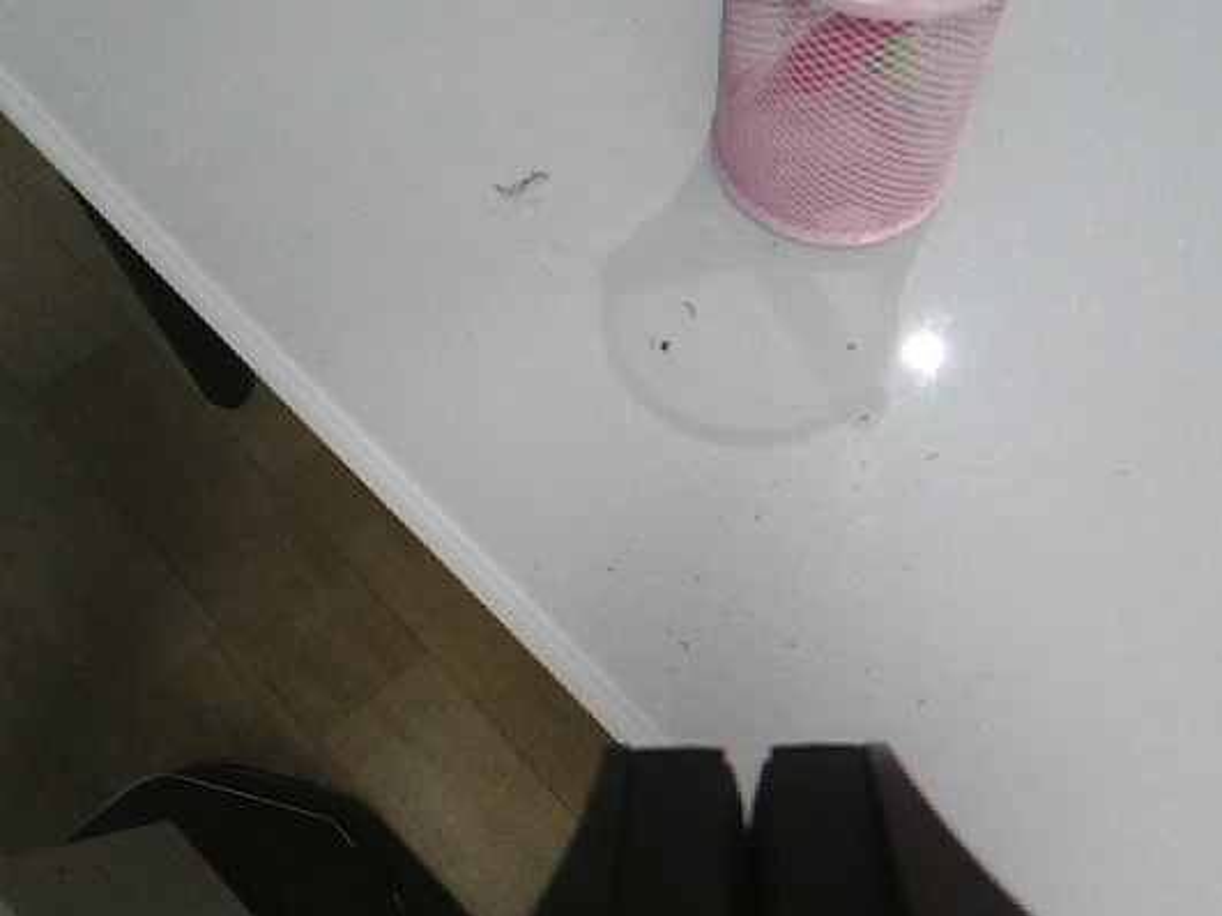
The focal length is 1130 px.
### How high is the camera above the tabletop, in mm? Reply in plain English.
It's 303 millimeters up.

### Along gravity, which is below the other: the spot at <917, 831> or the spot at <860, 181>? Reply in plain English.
It's the spot at <860, 181>.

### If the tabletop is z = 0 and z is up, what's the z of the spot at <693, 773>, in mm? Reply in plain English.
Its height is 195 millimeters.

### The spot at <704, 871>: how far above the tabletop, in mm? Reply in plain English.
Its height is 207 millimeters.

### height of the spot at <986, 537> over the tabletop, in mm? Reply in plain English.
It's 0 millimeters up.

